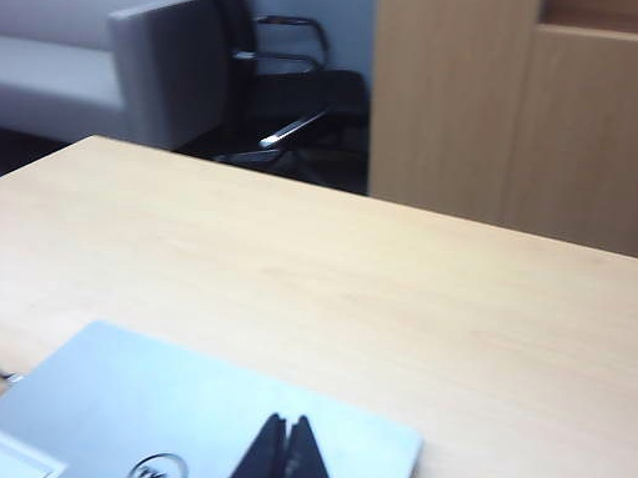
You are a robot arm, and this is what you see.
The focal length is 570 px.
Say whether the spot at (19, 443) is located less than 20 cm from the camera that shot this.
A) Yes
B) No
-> B) No
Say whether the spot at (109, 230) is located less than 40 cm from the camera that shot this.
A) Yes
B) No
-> B) No
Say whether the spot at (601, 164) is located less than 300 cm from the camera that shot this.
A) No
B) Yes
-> B) Yes
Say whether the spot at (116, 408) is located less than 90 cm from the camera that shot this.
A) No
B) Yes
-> B) Yes
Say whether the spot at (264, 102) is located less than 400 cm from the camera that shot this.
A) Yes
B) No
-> A) Yes
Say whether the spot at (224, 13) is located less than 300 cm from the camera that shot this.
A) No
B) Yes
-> B) Yes
